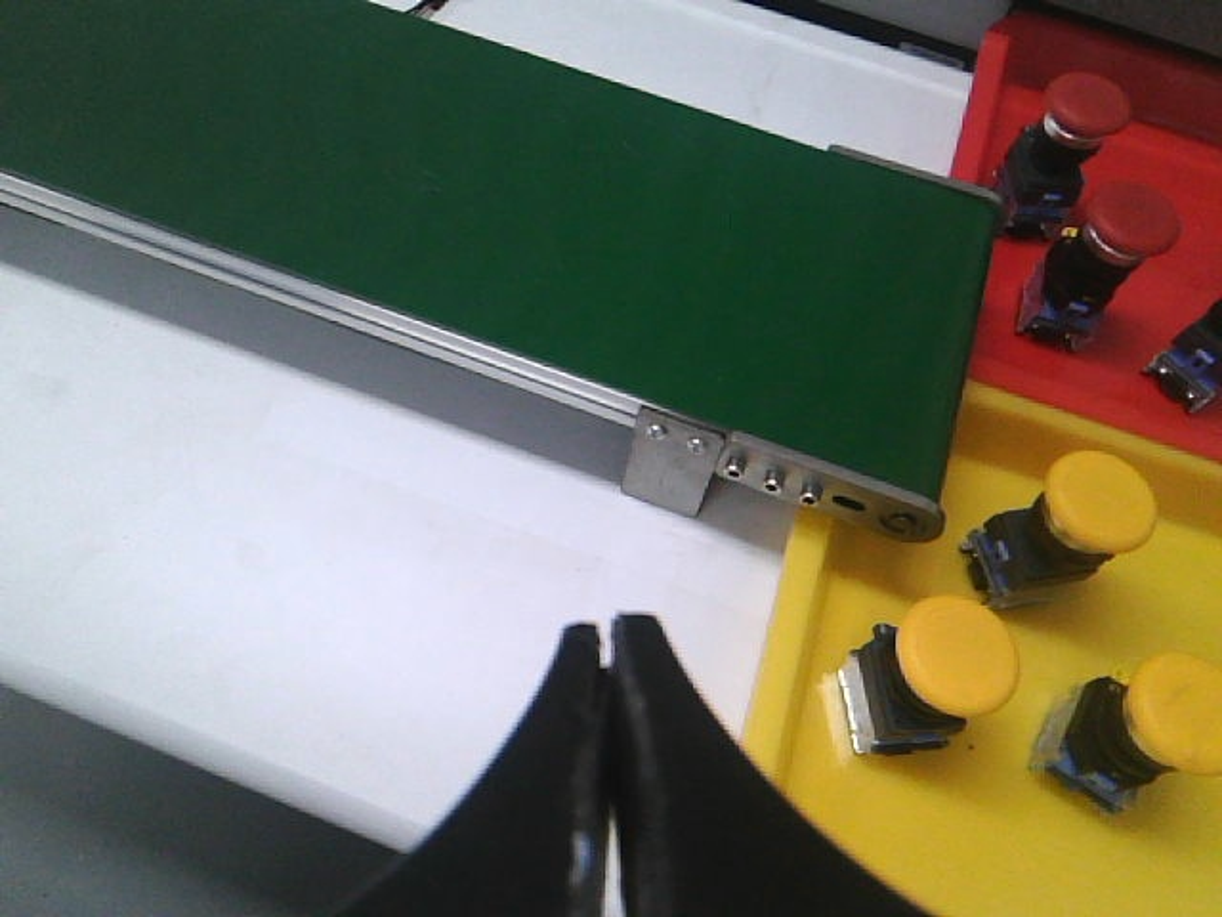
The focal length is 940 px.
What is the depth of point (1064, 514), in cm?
32.2
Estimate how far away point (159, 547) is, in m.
0.37
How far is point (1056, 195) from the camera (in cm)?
45.3
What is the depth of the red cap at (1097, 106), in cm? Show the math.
Actual span: about 3.6 cm
Opposite edges: (1047, 106), (1129, 106)
Span in pixels = 1129 - 1047 = 82 px
Depth = focal length * actual span / span in pixels = 940 * 3.6 / 82 = 41.3 cm
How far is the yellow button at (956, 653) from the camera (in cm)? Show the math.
Actual span: about 3.6 cm
Opposite edges: (956, 597), (956, 715)
Span in pixels = 715 - 597 = 118 px
Depth = focal length * actual span / span in pixels = 940 * 3.6 / 118 = 28.7 cm
